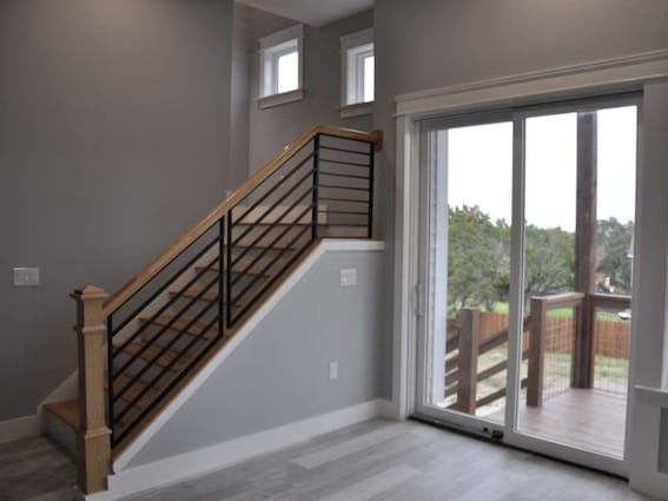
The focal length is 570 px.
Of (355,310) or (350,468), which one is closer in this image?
(350,468)

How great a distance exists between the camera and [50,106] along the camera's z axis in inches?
148

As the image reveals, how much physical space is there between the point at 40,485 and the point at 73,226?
164 cm

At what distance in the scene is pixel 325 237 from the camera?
3932 millimetres

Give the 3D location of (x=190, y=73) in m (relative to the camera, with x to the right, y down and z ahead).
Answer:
(-1.10, -1.36, 4.45)

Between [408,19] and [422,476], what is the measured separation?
2943 millimetres

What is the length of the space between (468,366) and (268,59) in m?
4.00

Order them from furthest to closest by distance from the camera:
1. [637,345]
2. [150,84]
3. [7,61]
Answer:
[150,84] > [7,61] > [637,345]

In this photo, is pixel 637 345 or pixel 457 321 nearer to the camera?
pixel 637 345

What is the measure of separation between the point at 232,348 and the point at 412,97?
2.04 meters

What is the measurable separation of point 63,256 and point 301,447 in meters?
2.00

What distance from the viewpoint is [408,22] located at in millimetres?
3937

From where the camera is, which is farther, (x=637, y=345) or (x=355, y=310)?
(x=355, y=310)

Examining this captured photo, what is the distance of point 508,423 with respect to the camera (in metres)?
3.58

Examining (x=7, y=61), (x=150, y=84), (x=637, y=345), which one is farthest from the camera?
(x=150, y=84)

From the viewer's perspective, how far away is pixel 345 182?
510cm

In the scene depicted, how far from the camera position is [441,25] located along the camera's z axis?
3.74m

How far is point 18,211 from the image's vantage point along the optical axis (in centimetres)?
365

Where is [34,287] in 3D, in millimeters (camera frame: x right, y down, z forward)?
(-1917, 234, 3731)

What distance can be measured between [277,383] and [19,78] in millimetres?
2489

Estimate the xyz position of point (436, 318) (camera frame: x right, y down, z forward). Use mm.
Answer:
(729, 485, 4057)

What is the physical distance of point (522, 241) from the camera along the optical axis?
3514 millimetres

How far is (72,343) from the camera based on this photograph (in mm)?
3910
